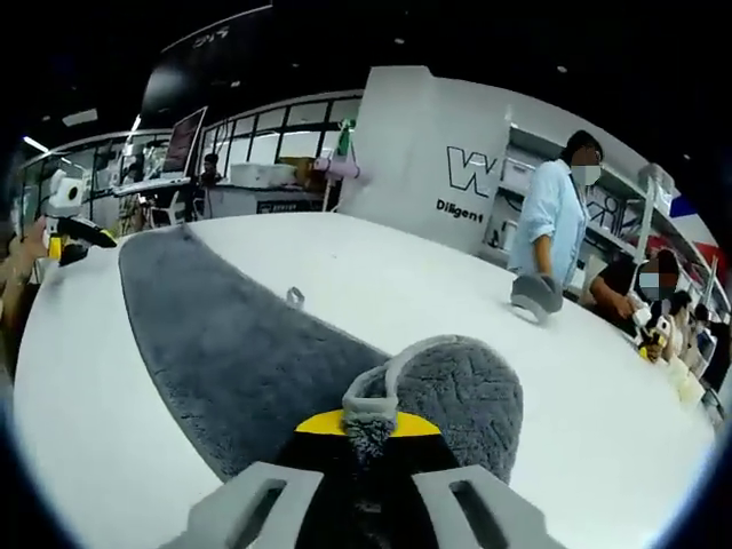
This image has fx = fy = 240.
The actual distance between pixel column 387, row 159 and pixel column 363, row 121 is close to 0.57 m.
Taking depth into account, pixel column 230, row 143 and pixel column 340, row 328 are 5.95 m apart.
Between pixel column 455, row 154 and pixel column 359, row 420, the nearer to the camera turns out to be pixel column 359, row 420.
The segment joining pixel column 359, row 420 and pixel column 455, row 154 has a length of 2.72 m.
Out of pixel column 406, row 145 and pixel column 340, row 328, closest to the camera is pixel column 340, row 328.
Measured from the camera, pixel column 230, row 143 is 4.00 m away.
